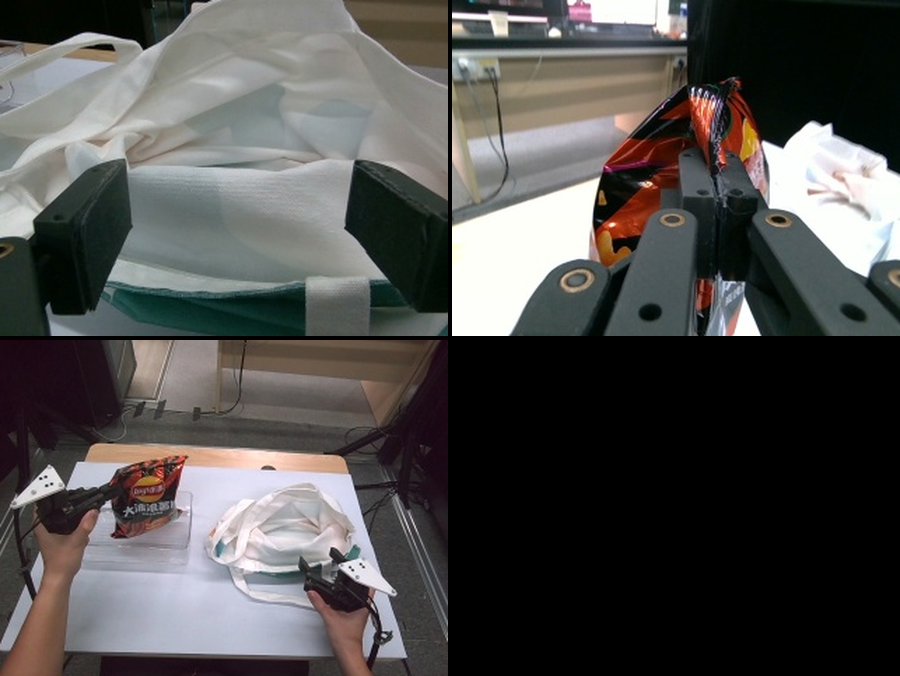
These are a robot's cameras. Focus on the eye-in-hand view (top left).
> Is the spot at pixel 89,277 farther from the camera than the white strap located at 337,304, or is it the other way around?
The white strap located at 337,304
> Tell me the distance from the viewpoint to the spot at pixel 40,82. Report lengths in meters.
0.442 m
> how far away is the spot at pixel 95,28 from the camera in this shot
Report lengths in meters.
1.367 m
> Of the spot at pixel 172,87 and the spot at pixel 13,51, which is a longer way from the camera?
The spot at pixel 13,51
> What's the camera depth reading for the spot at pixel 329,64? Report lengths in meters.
0.239 m
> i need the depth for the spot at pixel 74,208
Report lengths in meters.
0.072 m
